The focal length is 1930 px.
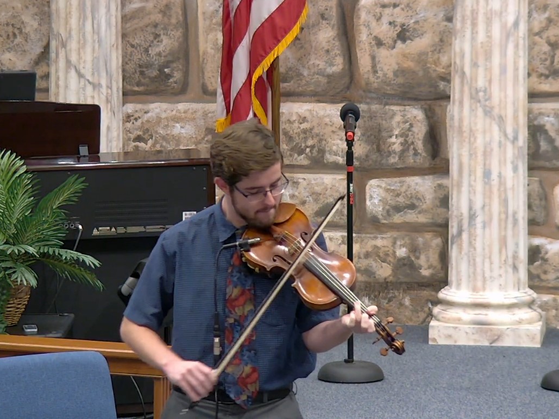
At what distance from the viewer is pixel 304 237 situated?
176 inches

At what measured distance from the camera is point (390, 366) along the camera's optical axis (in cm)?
883

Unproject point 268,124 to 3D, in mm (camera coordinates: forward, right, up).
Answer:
(10047, -57, 446)

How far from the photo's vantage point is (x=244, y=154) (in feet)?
14.0

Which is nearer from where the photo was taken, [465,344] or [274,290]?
[274,290]

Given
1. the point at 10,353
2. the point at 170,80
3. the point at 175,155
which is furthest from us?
the point at 170,80

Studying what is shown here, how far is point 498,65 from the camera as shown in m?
9.48

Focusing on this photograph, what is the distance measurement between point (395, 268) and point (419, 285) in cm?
16

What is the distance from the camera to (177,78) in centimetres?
1140

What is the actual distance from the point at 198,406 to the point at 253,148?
24.1 inches

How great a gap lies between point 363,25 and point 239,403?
6684mm

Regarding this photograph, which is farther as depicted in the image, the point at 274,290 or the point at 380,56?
the point at 380,56

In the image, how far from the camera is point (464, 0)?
959 cm

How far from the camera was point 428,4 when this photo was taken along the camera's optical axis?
34.5 ft

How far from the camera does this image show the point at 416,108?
1069cm

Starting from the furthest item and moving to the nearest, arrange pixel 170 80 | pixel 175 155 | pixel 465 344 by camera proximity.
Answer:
pixel 170 80 → pixel 465 344 → pixel 175 155

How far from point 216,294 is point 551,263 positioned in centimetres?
608

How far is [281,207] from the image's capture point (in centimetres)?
463

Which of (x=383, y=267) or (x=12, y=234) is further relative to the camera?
(x=383, y=267)

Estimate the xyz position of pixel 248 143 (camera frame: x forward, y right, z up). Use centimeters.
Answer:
(428, -7, 15)

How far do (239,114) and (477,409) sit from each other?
279 centimetres

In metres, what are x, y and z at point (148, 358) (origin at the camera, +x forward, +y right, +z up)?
(4.28, -0.29, -0.33)

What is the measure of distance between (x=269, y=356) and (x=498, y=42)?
533 cm
